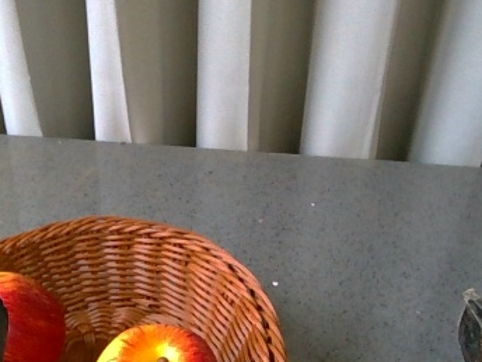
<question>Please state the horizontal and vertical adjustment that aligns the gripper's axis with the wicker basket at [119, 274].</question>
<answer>0.053 m left; 0.201 m down.</answer>
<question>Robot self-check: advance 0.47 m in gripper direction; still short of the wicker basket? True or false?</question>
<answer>False.</answer>
